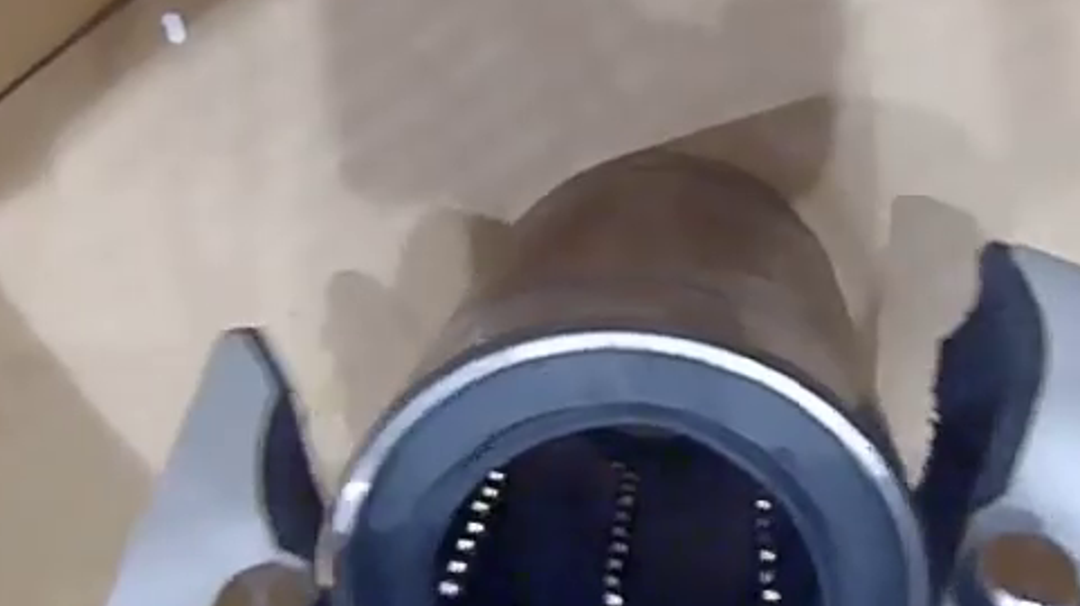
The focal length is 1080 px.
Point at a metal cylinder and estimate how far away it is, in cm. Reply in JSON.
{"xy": [627, 544], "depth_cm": 10.0}
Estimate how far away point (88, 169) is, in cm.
15.2
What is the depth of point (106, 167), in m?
0.152
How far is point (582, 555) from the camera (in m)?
0.099
